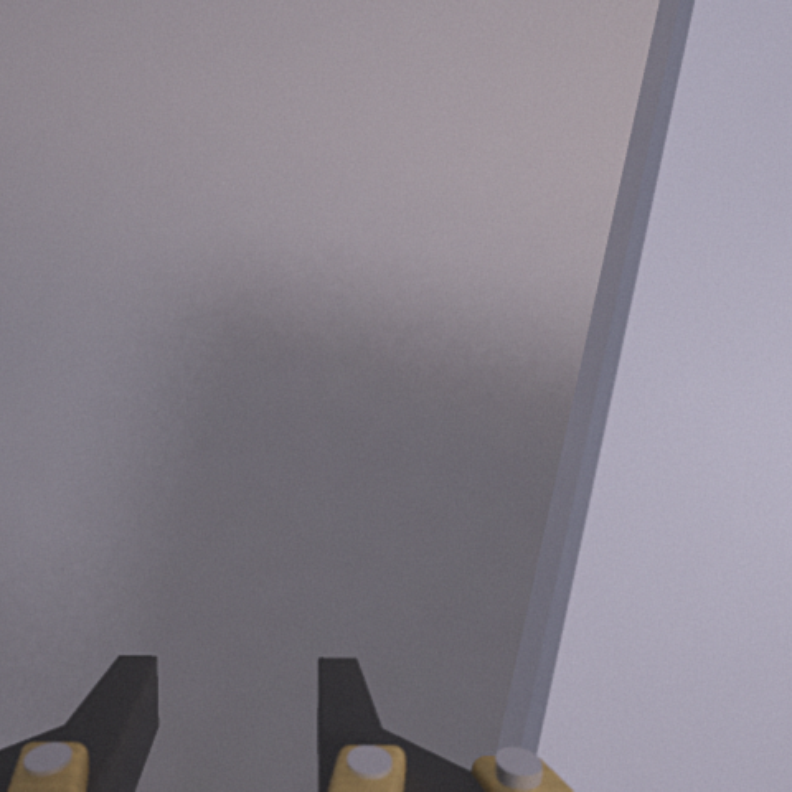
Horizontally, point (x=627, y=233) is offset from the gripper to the right.
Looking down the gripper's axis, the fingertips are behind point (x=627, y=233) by 0.9 inches.
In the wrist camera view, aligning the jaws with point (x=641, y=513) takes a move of 2.3 inches to the right and 0.9 inches up.
